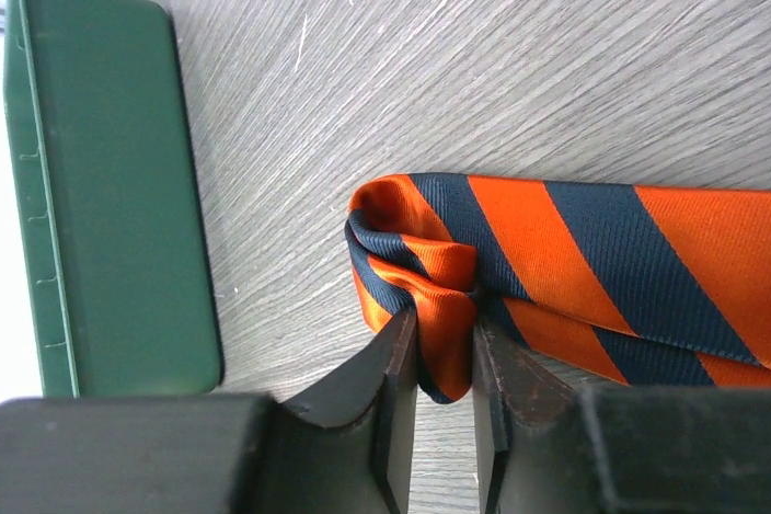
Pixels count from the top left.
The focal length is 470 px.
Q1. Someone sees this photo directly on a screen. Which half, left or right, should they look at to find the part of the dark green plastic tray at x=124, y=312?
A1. Left.

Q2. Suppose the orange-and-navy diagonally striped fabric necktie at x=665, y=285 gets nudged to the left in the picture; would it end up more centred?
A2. Yes.

